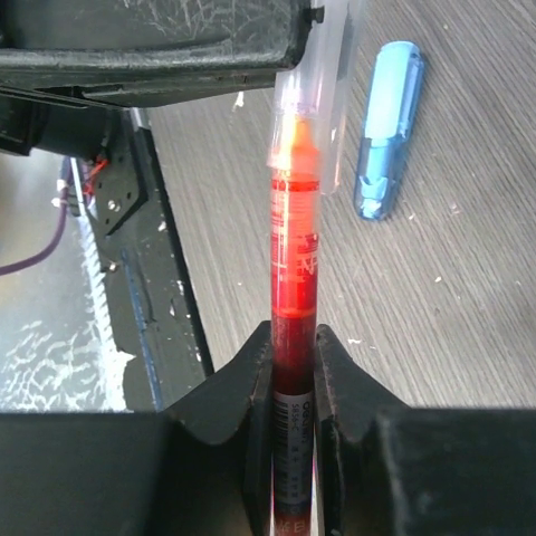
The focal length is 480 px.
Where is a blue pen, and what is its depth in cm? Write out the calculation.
Pixel: (392, 97)
Edges: (370, 219), (404, 41)
Apparent size = √((404 − 370)² + (219 − 41)²) = 181 px
True size ≈ 8.8 cm
Depth = focal length × true size / apparent size = 480 × 8.8 / 181 = 23.3 cm
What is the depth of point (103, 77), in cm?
9.5
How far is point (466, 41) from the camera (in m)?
0.23
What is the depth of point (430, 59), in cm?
23.9
